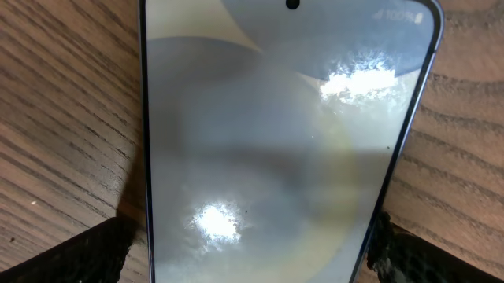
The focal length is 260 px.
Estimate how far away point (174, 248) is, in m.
0.093
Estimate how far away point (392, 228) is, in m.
0.086
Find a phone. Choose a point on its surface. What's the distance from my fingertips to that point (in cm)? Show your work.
Where the fingertips would meet: pixel (250, 232), depth ≈ 9.5 cm
Phone: pixel (284, 79), depth ≈ 7.1 cm
Forward = object depth - fingertip depth = 7.1 - 9.5 = -2.4 cm
Right of the fingertips ≈ 1.0 cm
Down from the fingertips ≈ -5.1 cm
Straight-line distance = sqrt(forward^2 + right^2 + down^2) = sqrt((-2.4)^2 + 1.0^2 + (-5.1)^2) = 5.7 cm
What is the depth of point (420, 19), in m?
0.065
